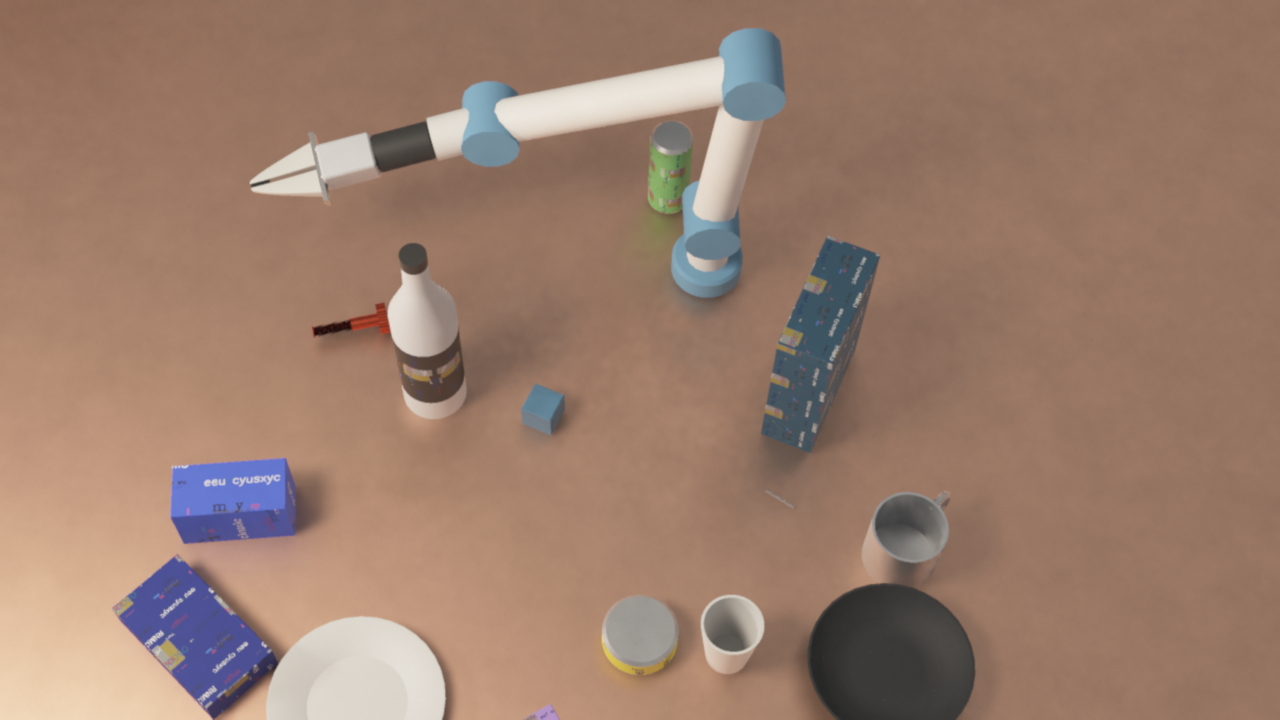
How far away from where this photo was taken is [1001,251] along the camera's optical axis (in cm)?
219.1

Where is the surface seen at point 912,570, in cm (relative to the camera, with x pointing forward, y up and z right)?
(190.1, -23.5, 30.4)

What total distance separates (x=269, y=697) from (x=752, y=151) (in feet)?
2.646

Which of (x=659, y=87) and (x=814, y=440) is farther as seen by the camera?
(x=814, y=440)

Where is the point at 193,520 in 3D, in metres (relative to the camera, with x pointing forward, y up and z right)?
(1.909, -0.180, -0.500)

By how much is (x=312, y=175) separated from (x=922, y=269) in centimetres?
77.2

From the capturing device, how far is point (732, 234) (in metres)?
2.033

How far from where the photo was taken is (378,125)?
2.268 metres

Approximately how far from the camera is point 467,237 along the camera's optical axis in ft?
7.158

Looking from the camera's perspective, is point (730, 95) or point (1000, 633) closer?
point (730, 95)

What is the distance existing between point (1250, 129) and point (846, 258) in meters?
0.729

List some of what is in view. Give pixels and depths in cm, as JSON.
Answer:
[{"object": "block", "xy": [543, 409], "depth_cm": 201.6}, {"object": "box", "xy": [233, 500], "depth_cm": 190.8}]

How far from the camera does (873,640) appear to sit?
191.9cm

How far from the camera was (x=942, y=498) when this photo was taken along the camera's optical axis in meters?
1.932

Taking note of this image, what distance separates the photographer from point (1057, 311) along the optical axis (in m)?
2.148

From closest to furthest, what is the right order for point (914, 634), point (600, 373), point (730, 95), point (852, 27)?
point (730, 95), point (914, 634), point (600, 373), point (852, 27)

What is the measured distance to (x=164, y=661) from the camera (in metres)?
1.849

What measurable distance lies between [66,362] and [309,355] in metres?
0.294
